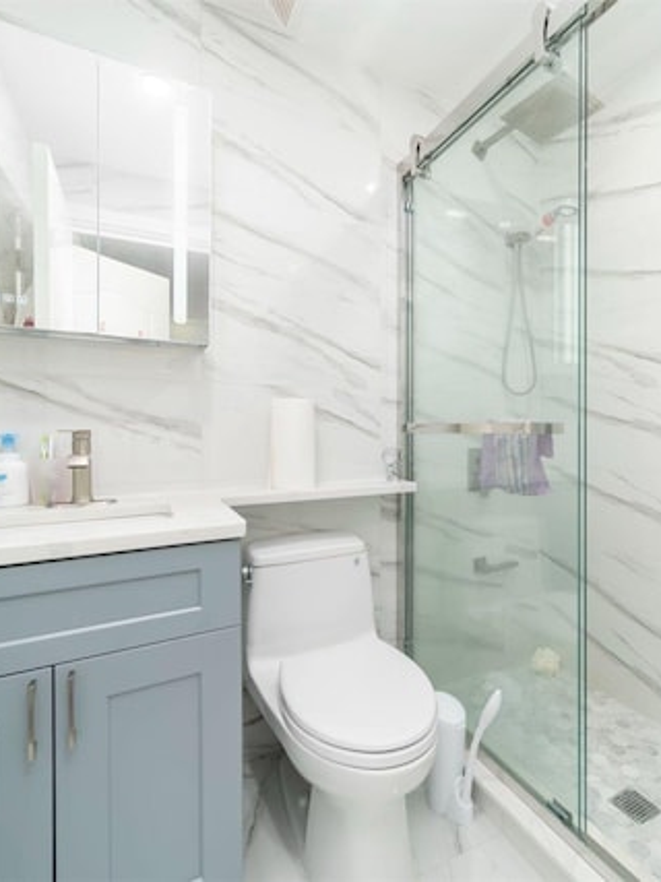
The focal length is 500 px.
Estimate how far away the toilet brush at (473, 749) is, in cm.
130.3
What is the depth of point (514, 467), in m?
1.303
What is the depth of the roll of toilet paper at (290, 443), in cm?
149.9
